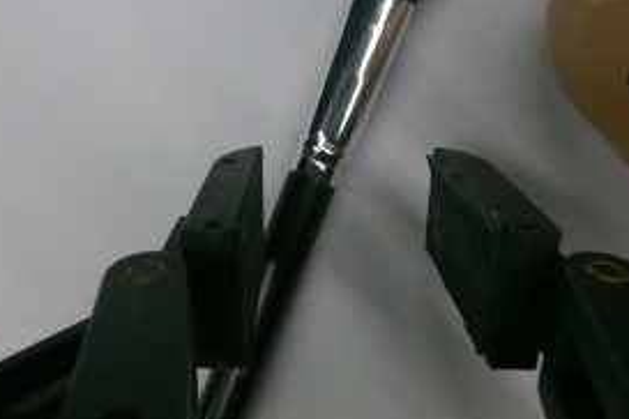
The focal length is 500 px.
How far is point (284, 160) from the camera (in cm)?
12.5
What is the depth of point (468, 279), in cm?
8.0
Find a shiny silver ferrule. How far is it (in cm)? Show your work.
Location: (379, 14)
Edge pixels: (328, 79), (376, 95)
Size in the image = sqrt((376 - 328)^2 + (95 - 79)^2) = 51 px
Physical size ≈ 1.2 cm
Depth = focal length * physical size / size in the image = 500 * 1.2 / 51 = 11.8 cm
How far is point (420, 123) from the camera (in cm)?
12.2
